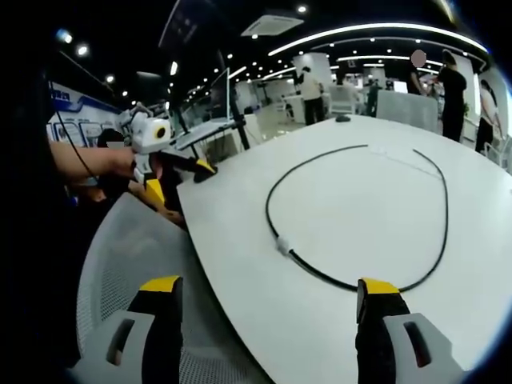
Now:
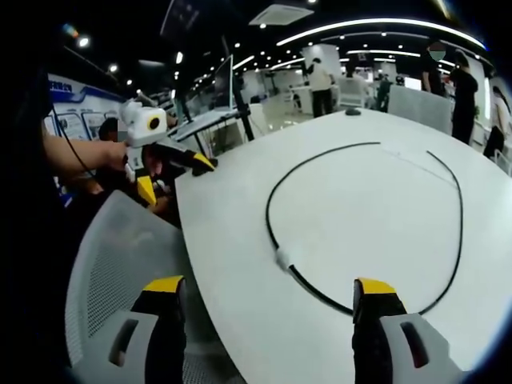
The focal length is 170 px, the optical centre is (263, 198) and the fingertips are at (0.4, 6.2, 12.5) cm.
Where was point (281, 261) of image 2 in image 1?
[281, 247]
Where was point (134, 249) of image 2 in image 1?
[145, 249]
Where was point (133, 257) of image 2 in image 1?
[144, 257]
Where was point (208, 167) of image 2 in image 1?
[210, 172]
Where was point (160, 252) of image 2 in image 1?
[170, 252]
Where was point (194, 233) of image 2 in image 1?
[201, 235]
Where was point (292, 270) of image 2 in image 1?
[293, 254]
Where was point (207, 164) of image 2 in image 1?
[209, 169]
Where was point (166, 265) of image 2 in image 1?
[175, 264]
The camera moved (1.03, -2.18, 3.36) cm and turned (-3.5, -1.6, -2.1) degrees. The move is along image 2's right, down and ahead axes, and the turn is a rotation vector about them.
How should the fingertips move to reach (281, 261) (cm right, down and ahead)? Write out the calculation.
Same point in image 1: (281, 247)
Lens distortion: too large to triangulate
Depth ≈ 22.6 cm
Right of the camera ≈ 2.5 cm
Down from the camera ≈ 8.8 cm
From the fingertips = (right, down, depth) - fingertips = (2.5, 8.8, 22.6) - (0.4, 6.2, 12.5) = (2.1, 2.6, 10.1) cm
Between the fingers? no
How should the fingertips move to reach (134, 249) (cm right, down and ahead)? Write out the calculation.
Same point in image 1: (145, 249)
Lens distortion: too large to triangulate
Depth ≈ 22.5 cm
Right of the camera ≈ -22.6 cm
Down from the camera ≈ 8.8 cm
From the fingertips = (right, down, depth) - fingertips = (-22.6, 8.8, 22.5) - (0.4, 6.2, 12.5) = (-23.0, 2.6, 10.0) cm
Between the fingers? no
